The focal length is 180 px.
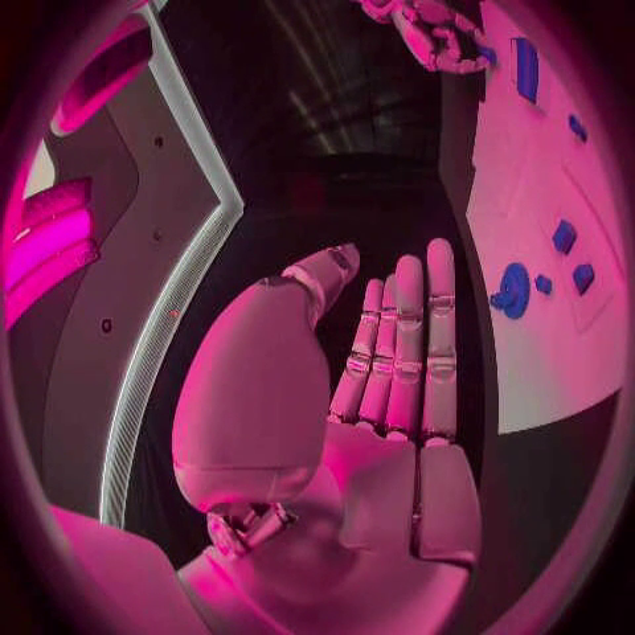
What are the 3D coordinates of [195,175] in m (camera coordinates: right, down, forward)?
(-1.229, -1.129, 1.302)

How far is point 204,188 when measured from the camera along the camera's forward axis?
1.427m

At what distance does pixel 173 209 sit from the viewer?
3.881 feet

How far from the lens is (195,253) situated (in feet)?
4.555

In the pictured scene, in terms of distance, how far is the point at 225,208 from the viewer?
1693 mm

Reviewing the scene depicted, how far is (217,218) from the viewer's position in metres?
1.592

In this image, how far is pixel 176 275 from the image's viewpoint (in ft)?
4.145

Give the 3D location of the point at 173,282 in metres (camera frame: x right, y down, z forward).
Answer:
(-1.262, -0.247, 1.241)

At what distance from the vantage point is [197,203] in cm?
138.8

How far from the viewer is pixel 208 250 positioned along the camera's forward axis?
58.60 inches

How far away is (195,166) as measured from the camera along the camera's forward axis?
1.277m
